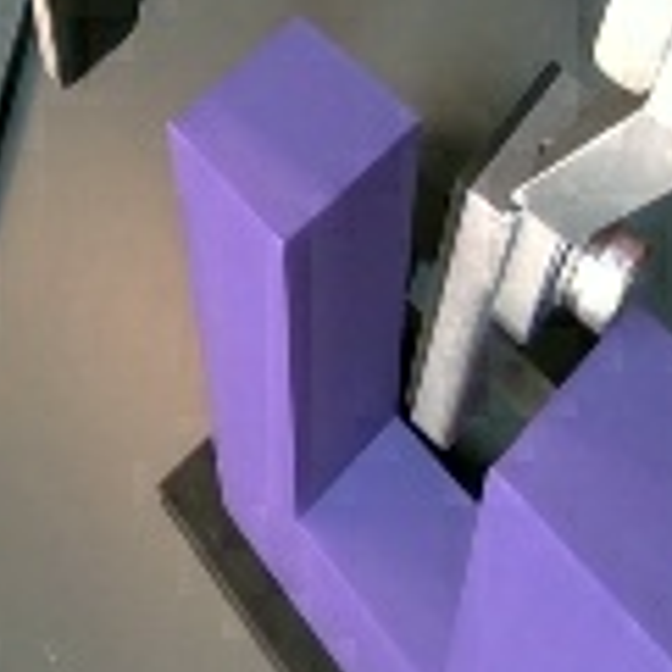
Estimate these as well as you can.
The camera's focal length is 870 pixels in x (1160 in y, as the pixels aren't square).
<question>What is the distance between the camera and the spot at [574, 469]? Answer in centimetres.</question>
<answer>Approximately 11.6cm</answer>
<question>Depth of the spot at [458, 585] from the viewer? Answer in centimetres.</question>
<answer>Approximately 17.8cm</answer>
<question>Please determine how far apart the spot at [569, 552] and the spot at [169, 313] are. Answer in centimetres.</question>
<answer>Approximately 18.8cm</answer>
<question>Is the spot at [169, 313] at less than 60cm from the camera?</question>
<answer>Yes</answer>
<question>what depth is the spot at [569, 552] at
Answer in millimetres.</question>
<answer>Approximately 110mm</answer>
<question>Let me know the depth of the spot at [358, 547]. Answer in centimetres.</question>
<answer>Approximately 18.2cm</answer>
